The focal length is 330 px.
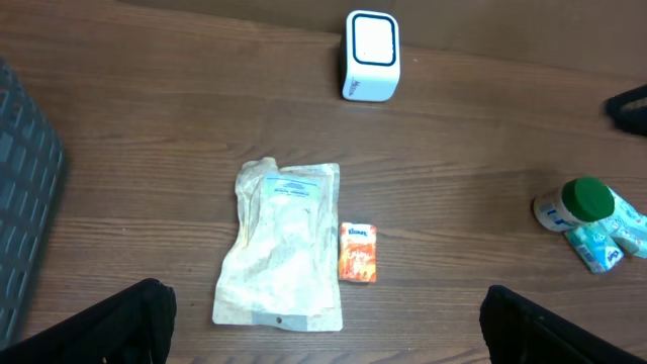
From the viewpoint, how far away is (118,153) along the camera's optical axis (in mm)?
450

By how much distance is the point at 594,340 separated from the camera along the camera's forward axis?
0.209ft

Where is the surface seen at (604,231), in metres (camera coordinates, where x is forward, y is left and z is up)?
(0.516, -0.443, -0.076)

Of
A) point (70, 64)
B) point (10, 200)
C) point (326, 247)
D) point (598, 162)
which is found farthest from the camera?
point (598, 162)

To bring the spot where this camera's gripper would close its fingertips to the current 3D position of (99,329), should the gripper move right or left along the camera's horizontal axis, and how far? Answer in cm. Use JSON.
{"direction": "left", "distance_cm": 4.7}

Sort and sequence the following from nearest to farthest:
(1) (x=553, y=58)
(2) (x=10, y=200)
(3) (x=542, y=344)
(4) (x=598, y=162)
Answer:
(3) (x=542, y=344), (2) (x=10, y=200), (4) (x=598, y=162), (1) (x=553, y=58)

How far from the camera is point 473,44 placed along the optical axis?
0.65 metres

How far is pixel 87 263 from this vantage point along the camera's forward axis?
1.286 ft

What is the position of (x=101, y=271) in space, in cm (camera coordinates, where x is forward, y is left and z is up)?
(39.2, 26.9, -10.7)

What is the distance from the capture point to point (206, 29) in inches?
22.12

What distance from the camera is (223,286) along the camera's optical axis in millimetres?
386

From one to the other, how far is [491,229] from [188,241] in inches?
17.85

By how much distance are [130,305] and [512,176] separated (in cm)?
61.8

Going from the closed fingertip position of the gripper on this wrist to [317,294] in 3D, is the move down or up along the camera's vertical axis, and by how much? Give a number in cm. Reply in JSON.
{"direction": "down", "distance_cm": 10.7}

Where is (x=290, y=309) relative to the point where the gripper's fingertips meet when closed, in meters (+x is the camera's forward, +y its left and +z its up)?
(0.304, 0.041, -0.121)

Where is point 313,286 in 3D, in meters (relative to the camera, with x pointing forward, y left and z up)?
(0.414, 0.014, -0.131)

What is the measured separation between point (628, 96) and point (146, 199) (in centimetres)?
53.4

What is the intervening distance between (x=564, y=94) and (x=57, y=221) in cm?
90.8

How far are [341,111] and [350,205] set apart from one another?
16.5cm

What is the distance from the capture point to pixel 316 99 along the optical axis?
0.55 m

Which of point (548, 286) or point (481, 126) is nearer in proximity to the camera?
point (548, 286)

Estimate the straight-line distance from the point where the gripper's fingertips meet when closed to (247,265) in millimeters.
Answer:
326

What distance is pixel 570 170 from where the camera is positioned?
60.2 cm

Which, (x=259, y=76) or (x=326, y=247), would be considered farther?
(x=259, y=76)

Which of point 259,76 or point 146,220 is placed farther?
point 259,76

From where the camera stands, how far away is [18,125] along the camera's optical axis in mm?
307

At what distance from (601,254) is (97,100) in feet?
2.61
